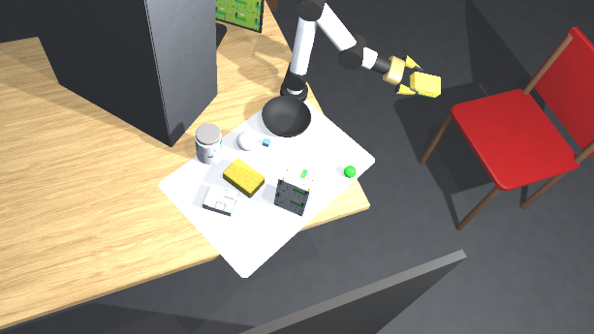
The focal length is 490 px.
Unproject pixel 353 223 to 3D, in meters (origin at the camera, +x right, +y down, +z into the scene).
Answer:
(0.263, 0.264, 2.324)

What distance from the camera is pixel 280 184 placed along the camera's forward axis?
1378 mm

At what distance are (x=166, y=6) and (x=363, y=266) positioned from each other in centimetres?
150.5

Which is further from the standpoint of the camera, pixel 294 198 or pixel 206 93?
pixel 206 93

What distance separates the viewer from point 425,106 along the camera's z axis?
2741 mm

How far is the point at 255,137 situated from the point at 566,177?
1.88 m

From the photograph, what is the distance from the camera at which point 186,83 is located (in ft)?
4.66

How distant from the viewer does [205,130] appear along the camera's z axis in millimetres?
1455

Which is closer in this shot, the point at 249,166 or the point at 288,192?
the point at 288,192

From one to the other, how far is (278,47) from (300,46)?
1.208ft

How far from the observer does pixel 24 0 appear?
1.30 m

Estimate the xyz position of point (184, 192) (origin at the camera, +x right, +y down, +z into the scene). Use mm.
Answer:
(-343, 76, 1482)

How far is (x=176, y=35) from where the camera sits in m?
1.23

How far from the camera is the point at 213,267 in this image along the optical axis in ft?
7.01

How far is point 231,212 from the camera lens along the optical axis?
1446mm

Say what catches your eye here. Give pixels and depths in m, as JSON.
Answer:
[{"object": "sponge", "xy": [243, 177], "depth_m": 1.491}, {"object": "bowl", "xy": [286, 116], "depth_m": 1.665}, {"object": "ball", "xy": [246, 140], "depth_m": 1.529}, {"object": "box", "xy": [295, 189], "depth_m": 1.368}]

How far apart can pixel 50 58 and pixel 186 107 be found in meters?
0.46
